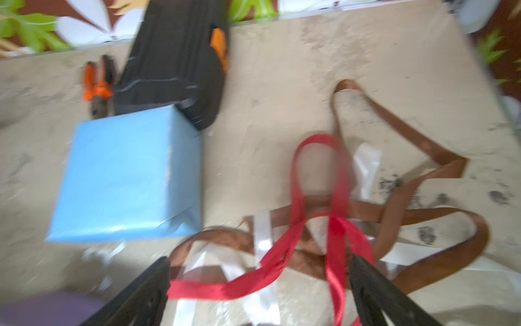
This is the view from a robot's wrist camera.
Forward gap along the approach axis between gripper tips and the brown ribbon near (423, 212)?
a) 48 mm
b) 105 mm
b
L/R offset to the white ribbon near (263, 234) from the tips in mm? A rough figure will do.
right by 4 mm
How far past the fingertips, in the pointing direction, is the white ribbon near (263, 234)?
a) 108 mm
b) 251 mm
c) 70 mm
d) 165 mm
a
